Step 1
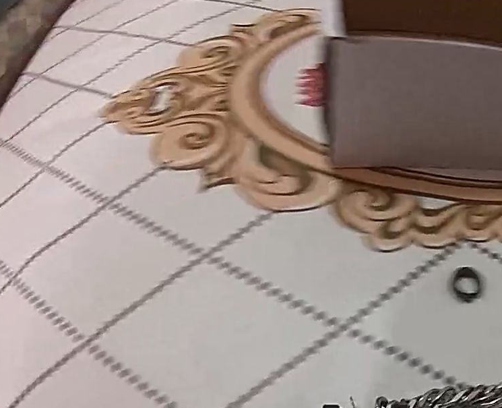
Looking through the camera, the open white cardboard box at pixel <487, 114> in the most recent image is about 14.2 cm away.
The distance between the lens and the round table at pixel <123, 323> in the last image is 16.0 cm.
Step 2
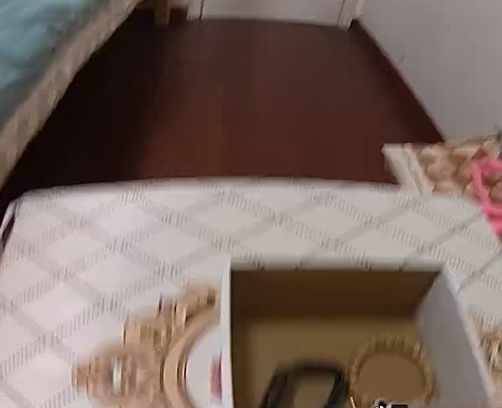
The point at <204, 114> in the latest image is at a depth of 144.1 cm.
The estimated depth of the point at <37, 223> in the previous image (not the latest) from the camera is 20.1 cm.
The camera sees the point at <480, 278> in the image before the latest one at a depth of 14.3 cm.
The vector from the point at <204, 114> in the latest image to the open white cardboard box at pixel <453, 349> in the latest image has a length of 128.3 cm.
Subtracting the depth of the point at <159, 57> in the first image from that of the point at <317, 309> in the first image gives -11.3 cm.
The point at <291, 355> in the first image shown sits 14.0 cm from the camera.
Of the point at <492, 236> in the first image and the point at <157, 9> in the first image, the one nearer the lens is the point at <492, 236> in the first image.
